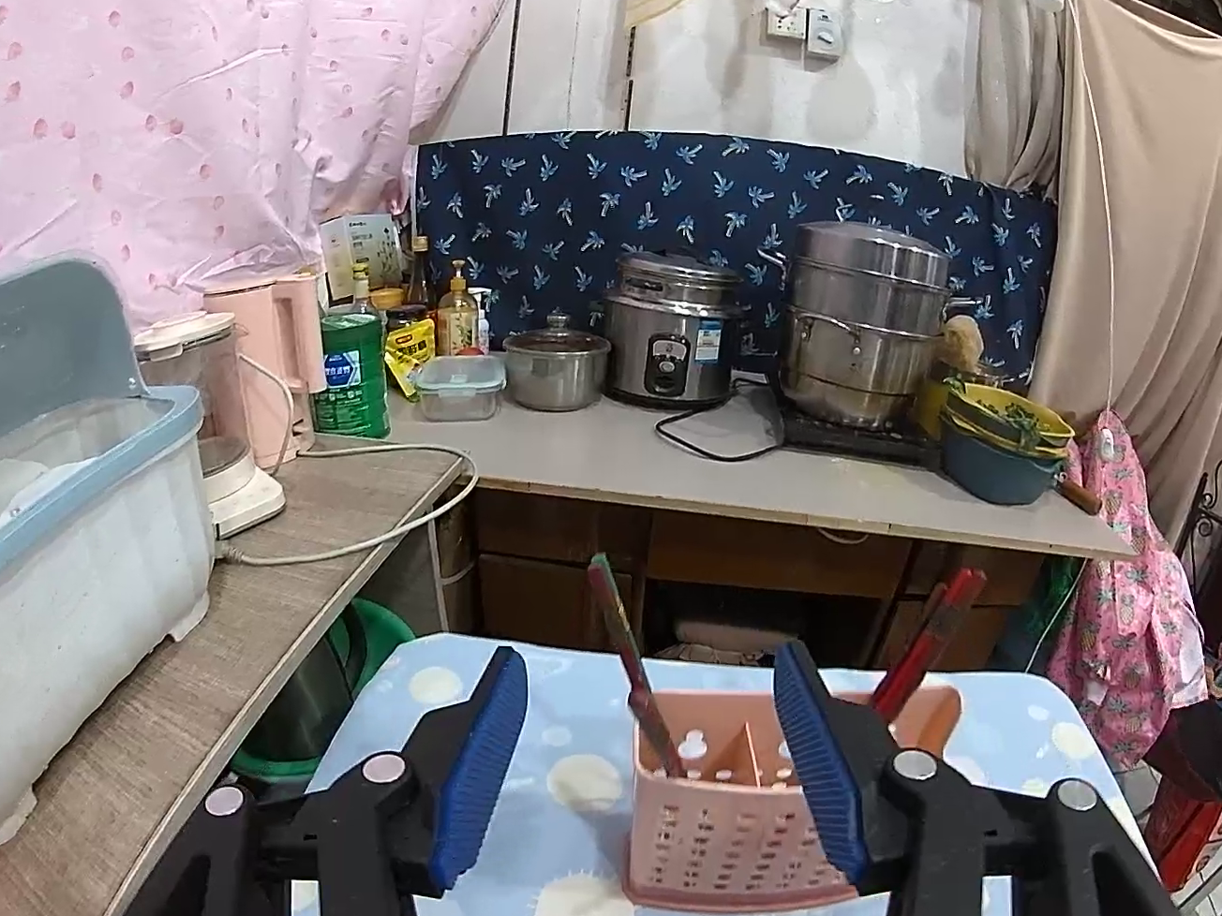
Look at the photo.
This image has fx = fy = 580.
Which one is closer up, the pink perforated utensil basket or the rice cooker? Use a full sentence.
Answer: Between the pink perforated utensil basket and the rice cooker, the one that comes first in depth is the pink perforated utensil basket.
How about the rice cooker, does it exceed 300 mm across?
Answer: nope
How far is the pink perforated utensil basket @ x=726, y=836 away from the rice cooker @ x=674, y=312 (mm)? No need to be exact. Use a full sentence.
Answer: distance from the pink perforated utensil basket @ x=726, y=836 to the rice cooker @ x=674, y=312 is roughly 830 mm
